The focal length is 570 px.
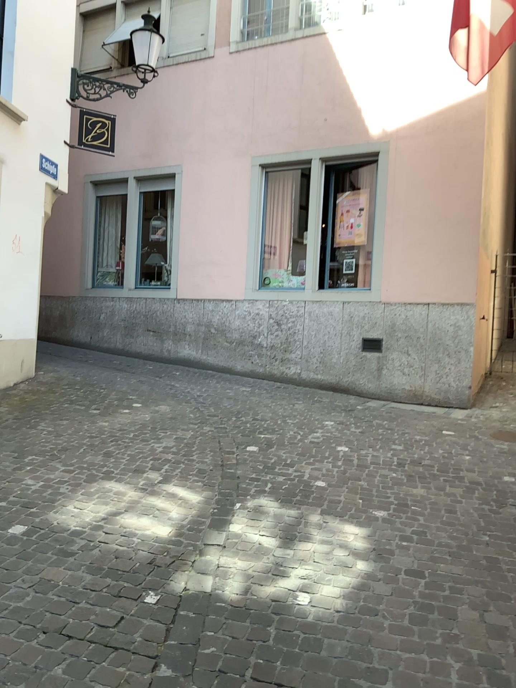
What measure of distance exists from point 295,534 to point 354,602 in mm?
694

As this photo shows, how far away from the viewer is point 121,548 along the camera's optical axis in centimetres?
286

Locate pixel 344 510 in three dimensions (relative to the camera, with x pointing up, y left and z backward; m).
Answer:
(-1.04, -0.52, -3.50)

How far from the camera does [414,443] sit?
16.3 ft

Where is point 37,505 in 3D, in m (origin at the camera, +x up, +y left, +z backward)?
(-0.95, 1.29, -3.32)

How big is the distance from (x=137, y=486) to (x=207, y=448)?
96 cm

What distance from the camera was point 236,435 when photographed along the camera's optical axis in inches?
196

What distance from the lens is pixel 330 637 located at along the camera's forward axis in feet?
7.27

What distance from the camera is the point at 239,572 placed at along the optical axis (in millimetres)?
2689

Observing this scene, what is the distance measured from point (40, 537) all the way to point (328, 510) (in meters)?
1.64

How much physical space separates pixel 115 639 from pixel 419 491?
2361 mm

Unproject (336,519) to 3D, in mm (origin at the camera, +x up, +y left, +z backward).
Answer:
(-1045, -455, -3369)

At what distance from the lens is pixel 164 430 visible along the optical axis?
196 inches

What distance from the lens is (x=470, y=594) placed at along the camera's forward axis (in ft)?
8.43

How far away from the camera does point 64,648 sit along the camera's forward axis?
208 centimetres

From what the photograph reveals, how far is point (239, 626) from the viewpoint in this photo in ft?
7.45
